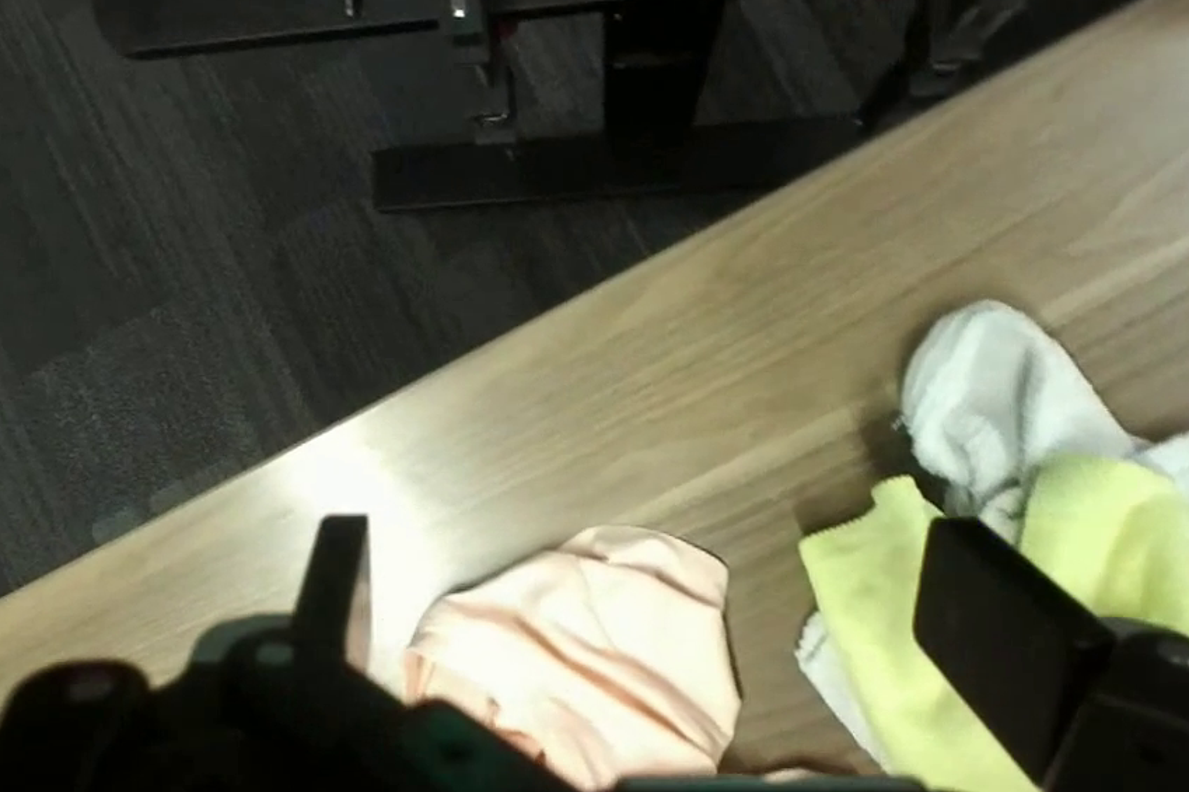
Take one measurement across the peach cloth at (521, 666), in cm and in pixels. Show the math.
Physical size ≈ 15.6 cm
Endpoints: (405, 679), (726, 644)
Size in pixels = √((726 − 405)² + (679 − 644)²) = 323 px
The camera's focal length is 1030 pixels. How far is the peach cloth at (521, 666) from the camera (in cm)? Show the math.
Distance = focal length × physical size / size in pixels = 1030 × 15.6 / 323 = 49.7 cm
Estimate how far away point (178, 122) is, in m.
1.289
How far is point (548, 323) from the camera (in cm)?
51.6
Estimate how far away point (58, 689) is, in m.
0.106
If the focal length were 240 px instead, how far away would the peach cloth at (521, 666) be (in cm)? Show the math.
Distance = focal length × physical size / size in pixels = 240 × 15.6 / 323 = 11.6 cm
